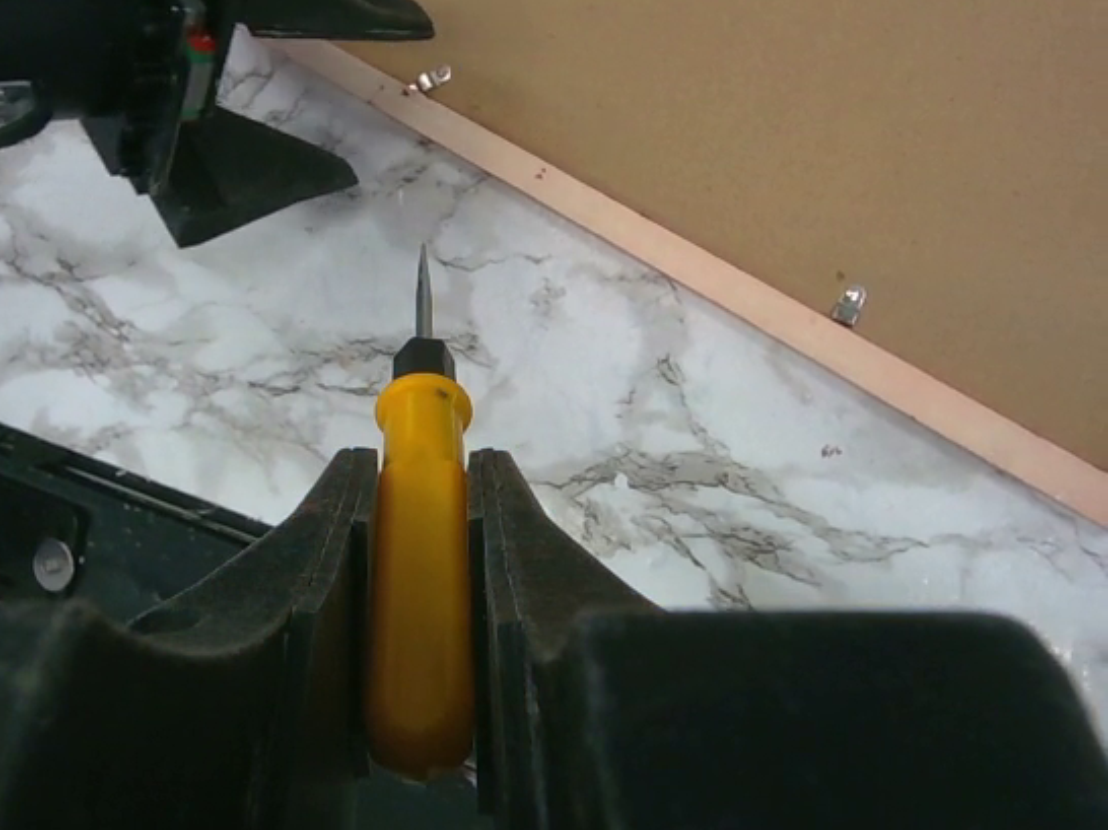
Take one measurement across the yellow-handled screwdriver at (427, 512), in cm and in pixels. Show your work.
Actual span ≈ 1.4 cm
Opposite edges: (376, 512), (465, 512)
Apparent span = 465 - 376 = 89 px
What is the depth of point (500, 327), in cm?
35.8
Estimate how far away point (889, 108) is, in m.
0.30
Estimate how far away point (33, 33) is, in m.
0.23
